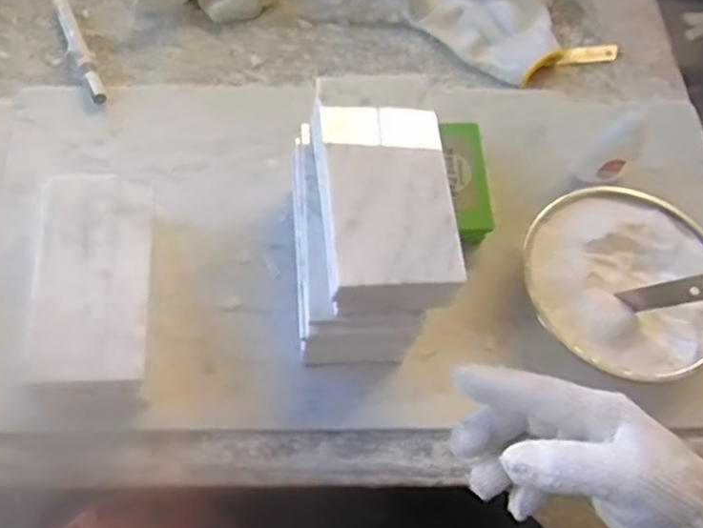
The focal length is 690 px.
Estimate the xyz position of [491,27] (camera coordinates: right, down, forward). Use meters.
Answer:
(0.135, -0.231, 0.676)

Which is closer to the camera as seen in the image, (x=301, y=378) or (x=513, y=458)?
(x=513, y=458)

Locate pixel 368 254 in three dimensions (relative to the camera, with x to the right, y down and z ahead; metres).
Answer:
(0.010, -0.006, 0.416)

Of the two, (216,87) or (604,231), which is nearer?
(604,231)

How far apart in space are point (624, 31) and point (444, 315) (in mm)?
386

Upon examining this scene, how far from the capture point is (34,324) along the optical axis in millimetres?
455

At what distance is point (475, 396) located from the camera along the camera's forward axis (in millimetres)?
429

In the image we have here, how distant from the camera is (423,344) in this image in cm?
53.7

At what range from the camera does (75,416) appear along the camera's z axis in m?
0.47

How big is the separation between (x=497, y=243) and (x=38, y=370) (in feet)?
1.21

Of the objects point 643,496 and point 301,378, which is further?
point 301,378

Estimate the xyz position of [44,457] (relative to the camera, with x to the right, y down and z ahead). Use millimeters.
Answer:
(-219, 139, 479)

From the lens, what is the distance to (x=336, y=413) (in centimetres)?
50.5

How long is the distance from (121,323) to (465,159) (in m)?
0.29

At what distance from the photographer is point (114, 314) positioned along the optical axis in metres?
0.45

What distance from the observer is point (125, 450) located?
48.6 cm

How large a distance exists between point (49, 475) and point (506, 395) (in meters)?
0.32

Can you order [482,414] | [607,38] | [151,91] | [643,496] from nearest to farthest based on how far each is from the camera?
1. [643,496]
2. [482,414]
3. [151,91]
4. [607,38]

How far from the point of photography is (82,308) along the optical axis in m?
0.46

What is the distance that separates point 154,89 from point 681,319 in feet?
1.52

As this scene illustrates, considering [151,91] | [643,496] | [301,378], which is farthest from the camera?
[151,91]

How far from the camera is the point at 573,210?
0.56m

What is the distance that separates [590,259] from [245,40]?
36.9cm
